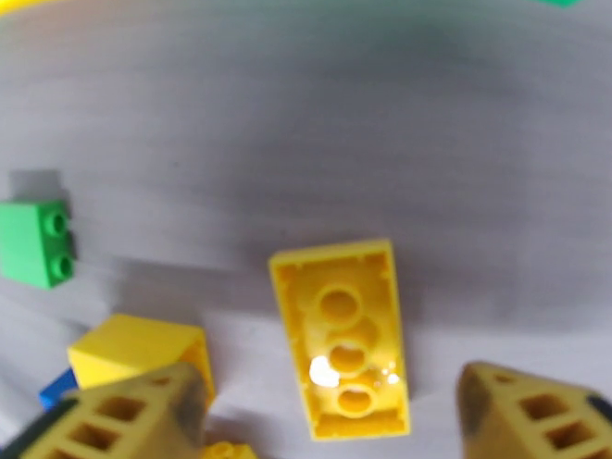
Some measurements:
If y coordinates were measured upward from the bottom edge of the photo, which of the yellow brick at (221,458) or the yellow block at (337,291) would have the smaller y? Return JSON. Answer: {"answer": "the yellow brick"}
Does dragging the green brick at (31,231) leftward take it away from the middle of the image? Return JSON. Answer: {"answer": "yes"}
Would a right-to-left scan of this photo reach the yellow brick at (221,458) before the yellow block at (337,291)? Return JSON. Answer: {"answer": "no"}
After swapping the yellow brick at (221,458) with the yellow block at (337,291), is the yellow brick at (221,458) on the right or left side of the yellow block at (337,291), as seen by the camera? Return JSON. Answer: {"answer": "right"}
To close up the packing gap between the gripper and the green brick at (31,231), which direction should the green brick at (31,231) be pushed, as seen from the camera, right or left? Return JSON. Answer: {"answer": "right"}
If the photo is rotated 90 degrees clockwise, which ends up farther left: the green brick at (31,231) or the yellow brick at (221,458)? Return JSON. Answer: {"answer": "the yellow brick"}
